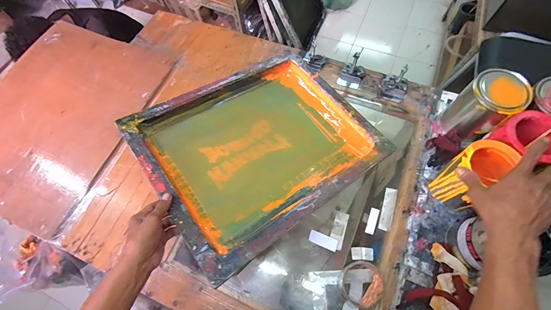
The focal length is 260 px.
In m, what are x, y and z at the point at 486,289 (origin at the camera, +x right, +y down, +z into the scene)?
(0.253, 0.160, 0.316)

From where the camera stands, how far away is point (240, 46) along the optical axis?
0.822 m

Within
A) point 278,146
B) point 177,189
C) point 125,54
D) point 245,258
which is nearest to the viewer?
point 245,258

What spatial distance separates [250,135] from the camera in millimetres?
633

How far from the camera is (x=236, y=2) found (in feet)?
4.521

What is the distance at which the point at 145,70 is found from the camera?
789 millimetres

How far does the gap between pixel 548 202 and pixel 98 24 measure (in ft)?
5.308

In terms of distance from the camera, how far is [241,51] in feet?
2.689

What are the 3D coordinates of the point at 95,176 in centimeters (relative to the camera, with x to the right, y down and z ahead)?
(-45.0, 5.4, 66.2)

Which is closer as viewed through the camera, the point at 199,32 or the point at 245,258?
the point at 245,258

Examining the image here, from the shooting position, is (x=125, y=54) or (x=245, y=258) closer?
(x=245, y=258)

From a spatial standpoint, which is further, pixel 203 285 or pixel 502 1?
pixel 502 1

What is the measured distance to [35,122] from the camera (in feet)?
2.360

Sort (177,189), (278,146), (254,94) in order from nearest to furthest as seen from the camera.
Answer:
(177,189) < (278,146) < (254,94)

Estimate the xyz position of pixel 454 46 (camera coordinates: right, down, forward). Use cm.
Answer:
(95.1, -57.5, 140.8)

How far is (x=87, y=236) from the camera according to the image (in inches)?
23.79

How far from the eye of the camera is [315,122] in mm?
679

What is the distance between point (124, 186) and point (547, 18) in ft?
4.939

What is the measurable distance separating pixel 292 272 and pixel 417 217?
0.305 metres

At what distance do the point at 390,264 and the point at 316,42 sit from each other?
1.600 m

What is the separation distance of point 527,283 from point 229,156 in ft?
1.685

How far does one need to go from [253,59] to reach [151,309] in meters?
0.773

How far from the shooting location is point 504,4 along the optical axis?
983mm
